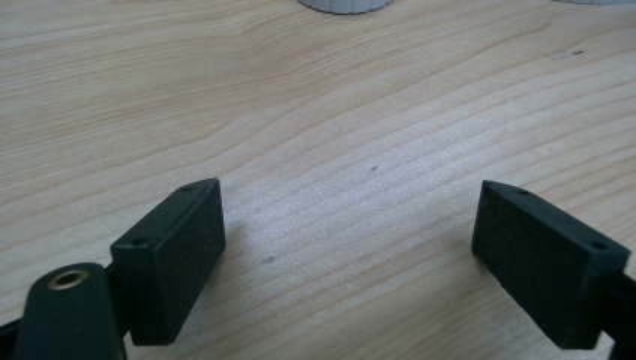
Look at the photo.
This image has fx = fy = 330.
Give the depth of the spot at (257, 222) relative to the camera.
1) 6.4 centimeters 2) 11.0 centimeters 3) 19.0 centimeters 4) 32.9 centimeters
2
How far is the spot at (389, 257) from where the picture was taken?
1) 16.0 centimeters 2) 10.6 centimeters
2
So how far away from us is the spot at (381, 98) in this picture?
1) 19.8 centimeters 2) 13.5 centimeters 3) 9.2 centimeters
2
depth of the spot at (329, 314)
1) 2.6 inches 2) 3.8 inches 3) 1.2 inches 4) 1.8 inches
2
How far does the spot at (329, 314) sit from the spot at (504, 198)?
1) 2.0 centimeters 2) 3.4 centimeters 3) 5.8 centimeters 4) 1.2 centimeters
3
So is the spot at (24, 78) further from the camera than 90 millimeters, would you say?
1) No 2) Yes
2
